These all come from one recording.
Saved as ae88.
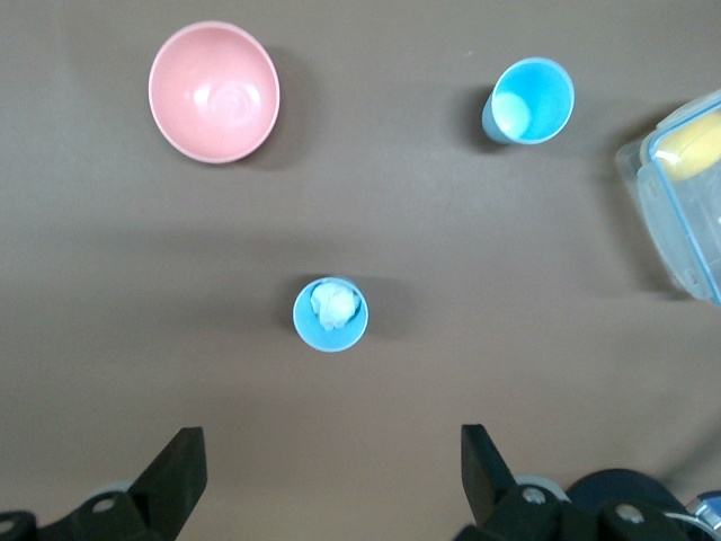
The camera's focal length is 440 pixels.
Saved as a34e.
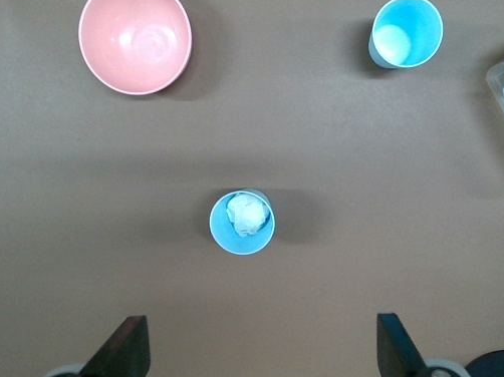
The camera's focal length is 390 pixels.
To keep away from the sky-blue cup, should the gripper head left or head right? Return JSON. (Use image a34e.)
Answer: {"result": "left"}
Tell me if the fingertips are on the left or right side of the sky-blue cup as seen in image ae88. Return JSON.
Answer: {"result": "left"}
